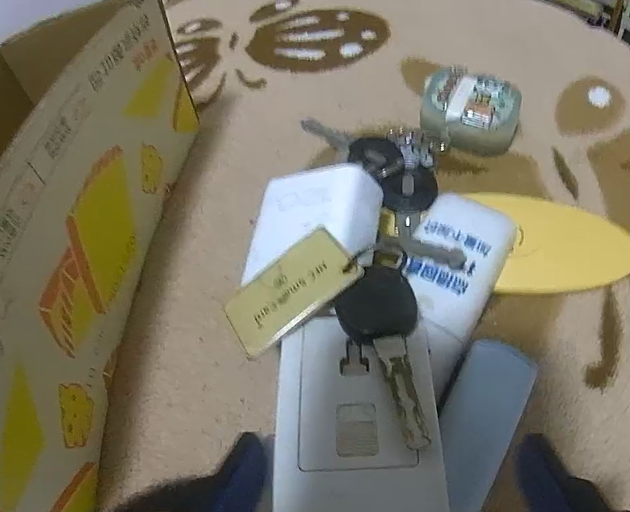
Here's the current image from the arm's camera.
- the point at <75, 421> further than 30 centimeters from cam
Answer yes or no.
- No.
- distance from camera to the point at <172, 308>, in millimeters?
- 196 millimeters.
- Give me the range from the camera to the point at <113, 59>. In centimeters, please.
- 15.7 centimeters.
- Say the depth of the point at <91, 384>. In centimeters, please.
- 16.6 centimeters.
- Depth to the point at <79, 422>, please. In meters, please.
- 0.154 meters.
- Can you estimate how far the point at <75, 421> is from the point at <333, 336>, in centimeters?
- 12.4 centimeters.
